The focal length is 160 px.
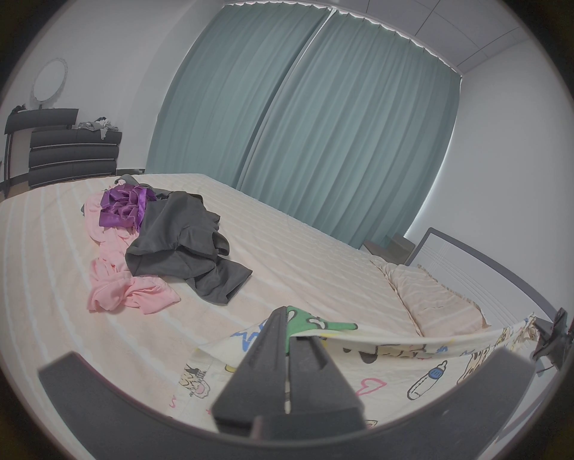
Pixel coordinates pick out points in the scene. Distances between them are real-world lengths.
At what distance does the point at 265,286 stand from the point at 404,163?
1619 millimetres

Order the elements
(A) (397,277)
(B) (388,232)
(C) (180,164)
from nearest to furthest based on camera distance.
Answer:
(A) (397,277)
(B) (388,232)
(C) (180,164)

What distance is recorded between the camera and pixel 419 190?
4.007 feet

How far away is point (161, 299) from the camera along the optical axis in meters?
0.221

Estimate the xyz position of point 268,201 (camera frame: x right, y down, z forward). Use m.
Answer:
(-0.178, -0.277, 1.507)

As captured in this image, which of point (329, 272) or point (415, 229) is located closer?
point (329, 272)

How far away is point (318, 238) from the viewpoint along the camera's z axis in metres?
0.984

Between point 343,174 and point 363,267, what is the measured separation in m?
0.872

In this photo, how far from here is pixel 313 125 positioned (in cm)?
122.8

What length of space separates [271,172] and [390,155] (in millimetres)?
1137

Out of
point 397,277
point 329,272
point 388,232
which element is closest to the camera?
point 329,272

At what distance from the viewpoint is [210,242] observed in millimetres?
337

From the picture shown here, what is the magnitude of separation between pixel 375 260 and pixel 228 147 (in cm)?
168.1

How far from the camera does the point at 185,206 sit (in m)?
0.391

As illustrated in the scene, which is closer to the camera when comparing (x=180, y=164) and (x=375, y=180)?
(x=375, y=180)

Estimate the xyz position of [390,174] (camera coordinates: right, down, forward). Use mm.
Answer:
(984, -520, 1238)

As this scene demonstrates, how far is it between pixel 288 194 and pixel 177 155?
1490 millimetres

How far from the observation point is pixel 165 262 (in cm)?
26.4

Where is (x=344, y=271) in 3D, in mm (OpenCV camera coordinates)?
(271, 192, 683)

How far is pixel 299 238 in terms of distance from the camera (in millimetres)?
824

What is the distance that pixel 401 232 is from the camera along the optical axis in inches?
54.02

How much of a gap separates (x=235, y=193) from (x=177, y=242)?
86.3 centimetres

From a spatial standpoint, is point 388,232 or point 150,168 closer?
point 388,232
